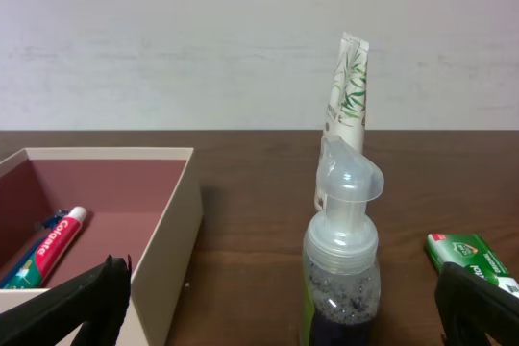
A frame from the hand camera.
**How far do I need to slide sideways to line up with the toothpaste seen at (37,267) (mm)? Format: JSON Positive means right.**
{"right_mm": -231}

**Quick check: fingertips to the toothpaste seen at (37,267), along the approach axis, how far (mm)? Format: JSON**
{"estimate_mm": 154}

